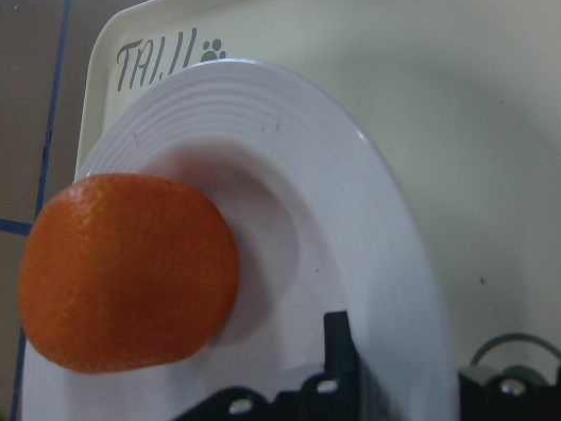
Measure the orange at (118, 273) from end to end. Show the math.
Actual size ≈ 7.4 cm
Opposite edges: (20, 273), (237, 273)
Size in pixels = 237 − 20 = 217 px
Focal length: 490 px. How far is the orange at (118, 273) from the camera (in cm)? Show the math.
Depth = focal length × actual size ÷ size in pixels = 490 × 7.4 ÷ 217 = 16.7 cm
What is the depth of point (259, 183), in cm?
17.2
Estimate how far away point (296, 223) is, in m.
0.169
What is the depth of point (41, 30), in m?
0.412
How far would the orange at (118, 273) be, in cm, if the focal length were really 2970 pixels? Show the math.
Depth = focal length × actual size ÷ size in pixels = 2970 × 7.4 ÷ 217 = 101.3 cm
